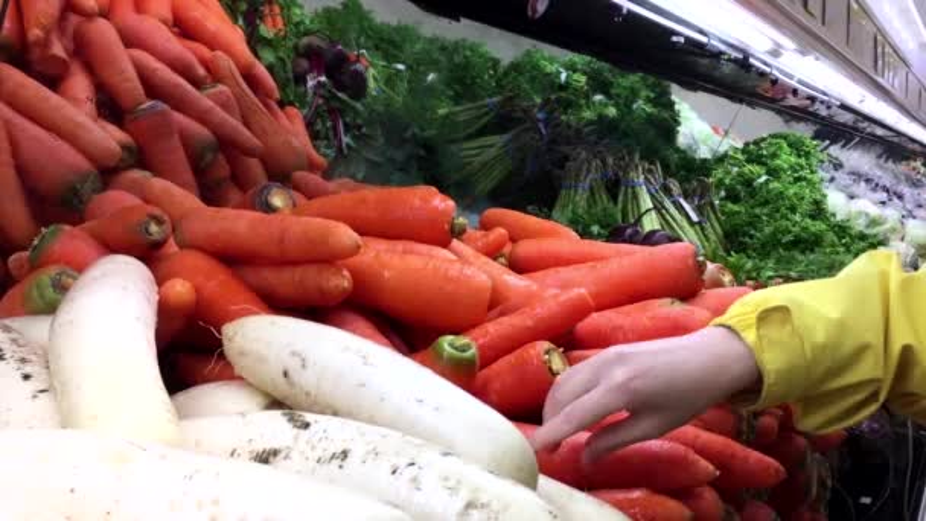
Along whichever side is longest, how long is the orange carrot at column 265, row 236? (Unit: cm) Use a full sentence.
The longest side of the orange carrot at column 265, row 236 is approximately 17.4 cm.

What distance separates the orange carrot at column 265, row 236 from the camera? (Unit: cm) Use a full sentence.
The orange carrot at column 265, row 236 sits 112.4 cm from the camera.

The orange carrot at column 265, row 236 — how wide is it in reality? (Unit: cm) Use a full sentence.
Width-wise, the orange carrot at column 265, row 236 comes in at 4.4 cm.

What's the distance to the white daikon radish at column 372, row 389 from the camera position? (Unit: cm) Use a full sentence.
The white daikon radish at column 372, row 389 has a depth from the camera of 90.4 cm.

